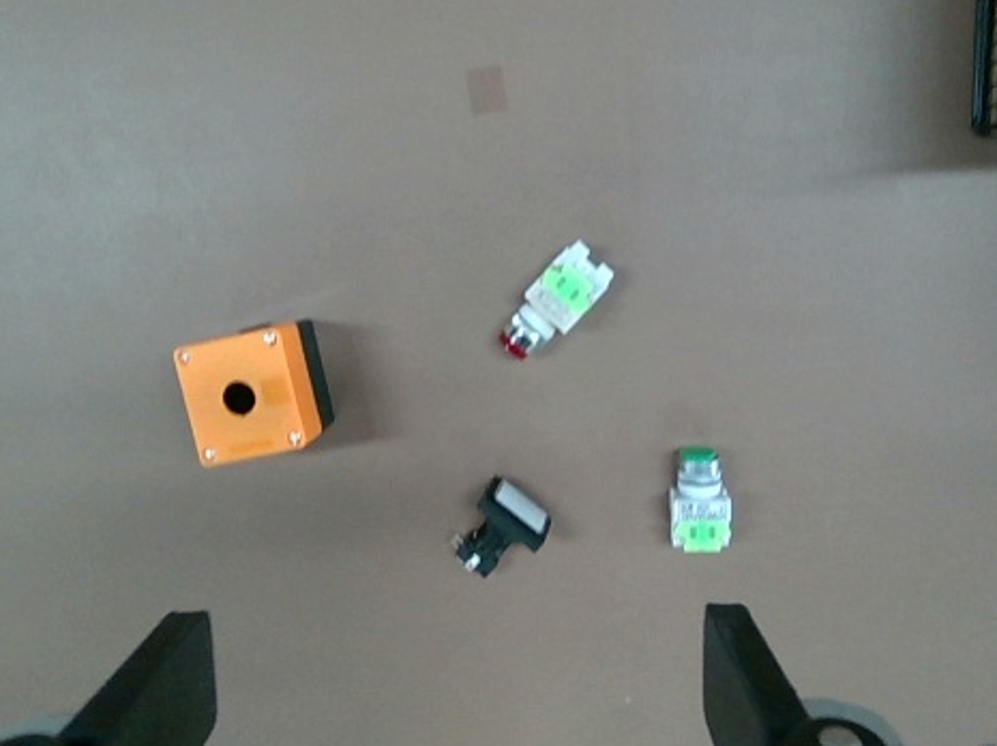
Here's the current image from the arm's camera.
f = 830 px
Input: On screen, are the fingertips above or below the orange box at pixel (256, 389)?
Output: below
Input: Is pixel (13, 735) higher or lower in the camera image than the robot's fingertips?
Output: lower
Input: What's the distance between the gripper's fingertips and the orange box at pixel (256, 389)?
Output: around 38.6 centimeters
